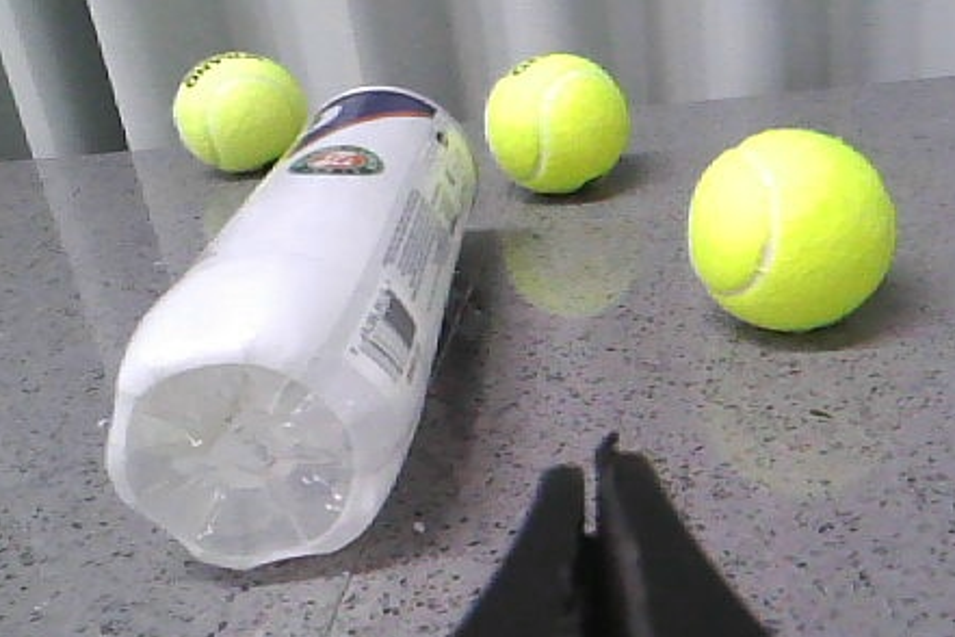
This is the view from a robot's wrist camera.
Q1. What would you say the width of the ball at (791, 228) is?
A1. Approx. 6.7 centimetres

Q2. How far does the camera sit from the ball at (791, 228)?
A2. Approx. 32.5 centimetres

